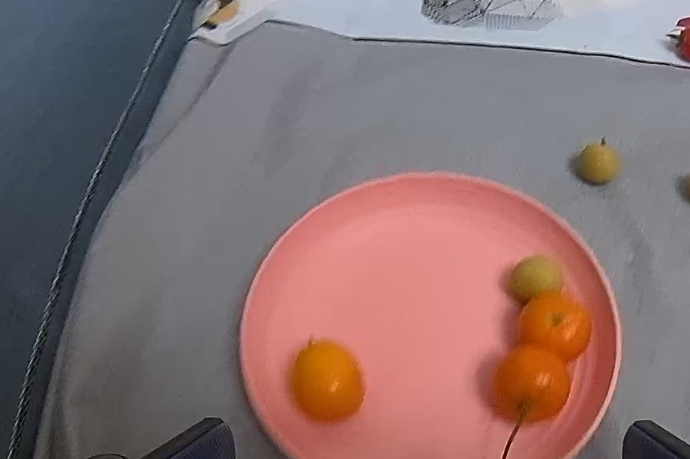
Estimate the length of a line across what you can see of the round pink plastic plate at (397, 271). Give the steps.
Real size ≈ 19.9 cm
Opposite edges: (240, 344), (620, 344)
Size in the image = 620 - 240 = 380 px
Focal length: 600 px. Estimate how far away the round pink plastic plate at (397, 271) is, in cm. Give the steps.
Depth = focal length · real size / size in the image = 600 · 19.9 / 380 = 31.4 cm
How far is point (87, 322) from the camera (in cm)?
30.4
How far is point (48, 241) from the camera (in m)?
0.299
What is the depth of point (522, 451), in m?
0.288
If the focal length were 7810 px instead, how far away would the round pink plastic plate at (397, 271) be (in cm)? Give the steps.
Depth = focal length · real size / size in the image = 7810 · 19.9 / 380 = 409.0 cm
